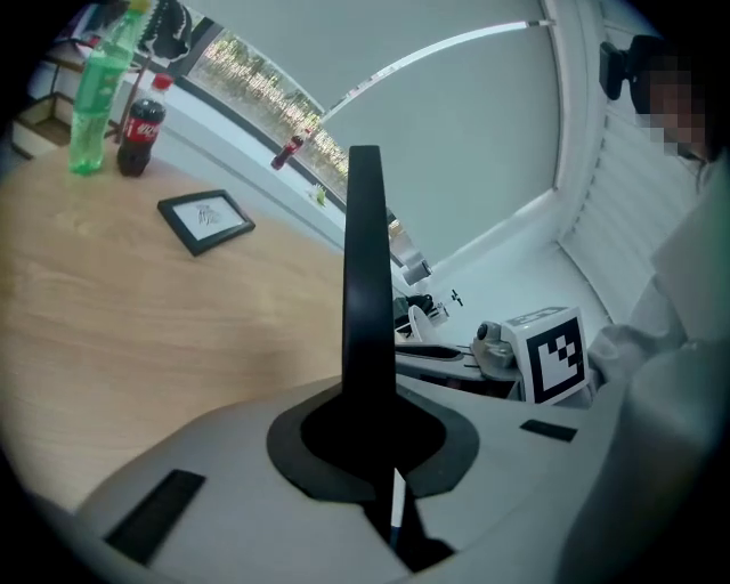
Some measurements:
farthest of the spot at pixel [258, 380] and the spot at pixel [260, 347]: The spot at pixel [260, 347]
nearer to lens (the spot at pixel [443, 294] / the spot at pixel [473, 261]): The spot at pixel [473, 261]
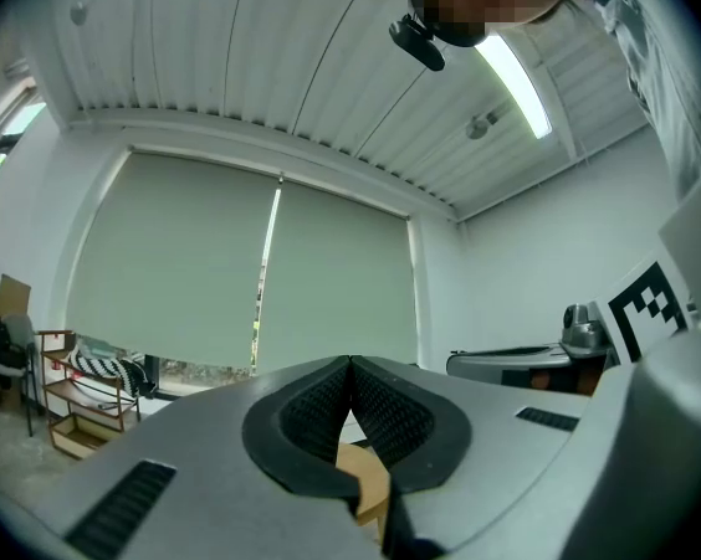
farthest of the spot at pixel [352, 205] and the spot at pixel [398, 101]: The spot at pixel [352, 205]
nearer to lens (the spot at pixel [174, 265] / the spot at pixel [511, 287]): The spot at pixel [174, 265]
